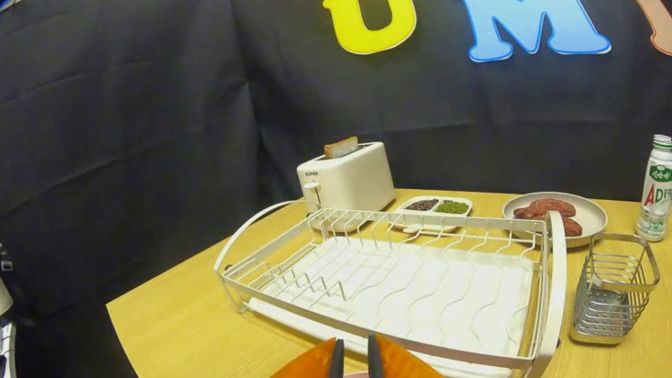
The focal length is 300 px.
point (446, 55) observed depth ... 24.6 inches
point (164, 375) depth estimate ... 9.7 inches
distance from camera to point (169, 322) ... 14.5 inches
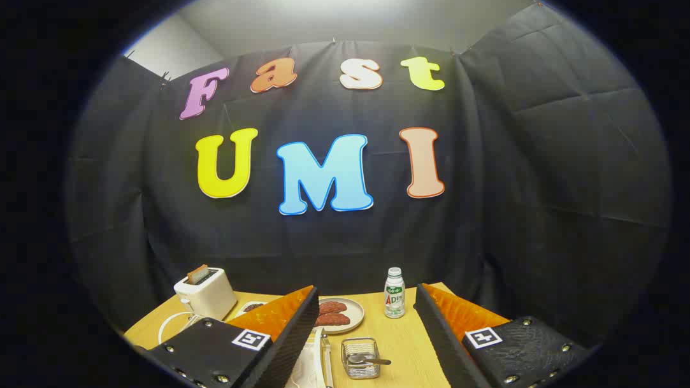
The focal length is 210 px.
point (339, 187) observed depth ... 27.9 inches
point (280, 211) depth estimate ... 28.2 inches
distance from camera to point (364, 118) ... 28.3 inches
